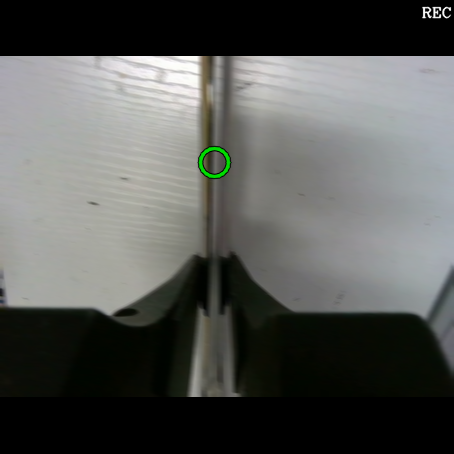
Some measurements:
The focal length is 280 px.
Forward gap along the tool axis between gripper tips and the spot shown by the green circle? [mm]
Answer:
24 millimeters
